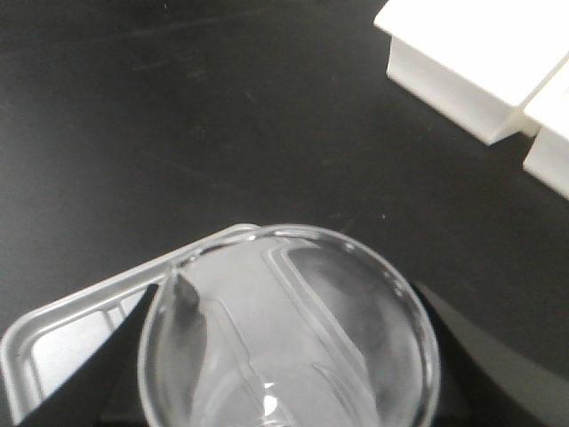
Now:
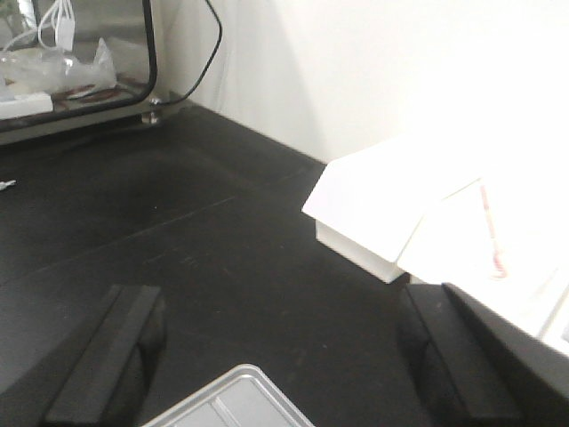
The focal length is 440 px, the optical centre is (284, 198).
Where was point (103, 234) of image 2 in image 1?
[87, 27]
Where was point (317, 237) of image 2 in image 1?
[389, 72]
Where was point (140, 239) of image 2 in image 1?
[135, 40]
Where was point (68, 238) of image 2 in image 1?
[40, 26]
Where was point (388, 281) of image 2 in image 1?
[490, 142]
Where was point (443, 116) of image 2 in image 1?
out of view
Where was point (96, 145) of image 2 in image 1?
out of view
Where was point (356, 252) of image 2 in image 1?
[448, 93]
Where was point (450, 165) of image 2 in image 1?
out of view
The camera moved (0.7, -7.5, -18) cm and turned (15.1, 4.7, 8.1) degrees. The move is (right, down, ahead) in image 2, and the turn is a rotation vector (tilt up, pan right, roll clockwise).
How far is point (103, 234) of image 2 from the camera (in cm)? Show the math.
Match in image 1: (87, 27)
Lens distortion: small
Without the rotation = (87, 27) rotated by (-15.1, -4.7, -8.1) degrees = (41, 177)
Shift in x = 41 - 103 = -62 px
Pixels from centre = 41 - 284 = -243 px
Depth = (focal length * move right - pixels from centre * move ahead) / shift = (440 * 0.7 - (-243) * (-18)) / (-62) = (308 - 4374) / (-62) = -4066 / (-62) = 65.6 cm
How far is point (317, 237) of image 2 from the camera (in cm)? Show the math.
Match in image 1: (389, 72)
Lens distortion: small
Without the rotation = (389, 72) rotated by (-15.1, -4.7, -8.1) degrees = (338, 182)
Shift in y = 182 - 237 = -55 px
Pixels from centre = 182 - 198 = -16 px
Depth = (focal length * move down - pixels from centre * move ahead) / shift = (440 * (-7.5) - (-16) * (-18)) / (-55) = (-3300 - 288) / (-55) = -3588 / (-55) = 65.2 cm
